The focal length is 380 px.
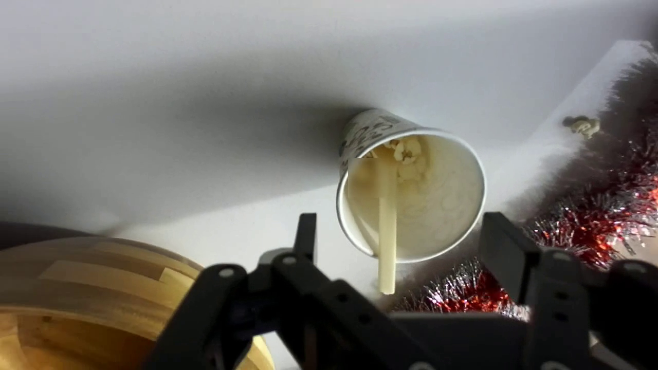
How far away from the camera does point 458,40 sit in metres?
0.294

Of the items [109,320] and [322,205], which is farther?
[322,205]

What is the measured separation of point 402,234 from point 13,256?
0.237m

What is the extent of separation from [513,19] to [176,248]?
1.124ft

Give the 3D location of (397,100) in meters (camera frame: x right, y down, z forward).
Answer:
(0.054, -0.071, 0.309)

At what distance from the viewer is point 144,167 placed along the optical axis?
31.0 centimetres

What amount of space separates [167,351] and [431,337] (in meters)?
0.060

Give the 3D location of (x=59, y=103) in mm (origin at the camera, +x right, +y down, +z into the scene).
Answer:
(-204, -63, 283)

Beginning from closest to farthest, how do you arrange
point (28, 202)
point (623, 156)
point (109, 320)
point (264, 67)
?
point (109, 320), point (264, 67), point (28, 202), point (623, 156)

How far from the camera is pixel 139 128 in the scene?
0.973 feet

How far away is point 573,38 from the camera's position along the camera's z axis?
304 mm

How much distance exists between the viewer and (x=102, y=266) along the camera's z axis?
0.224m

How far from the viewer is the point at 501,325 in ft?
0.306

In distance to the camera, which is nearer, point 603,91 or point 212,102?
point 212,102

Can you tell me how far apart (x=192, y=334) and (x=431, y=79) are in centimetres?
27.3

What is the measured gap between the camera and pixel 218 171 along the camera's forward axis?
318mm

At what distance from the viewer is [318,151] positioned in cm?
32.0
